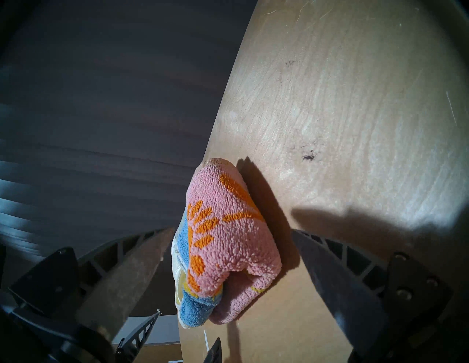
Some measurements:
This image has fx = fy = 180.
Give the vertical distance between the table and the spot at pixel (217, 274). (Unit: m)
approx. 0.061 m
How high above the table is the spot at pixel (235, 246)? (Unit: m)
approx. 0.051 m
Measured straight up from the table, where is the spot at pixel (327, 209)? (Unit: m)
approx. 0.000 m
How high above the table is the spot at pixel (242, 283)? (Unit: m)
approx. 0.024 m
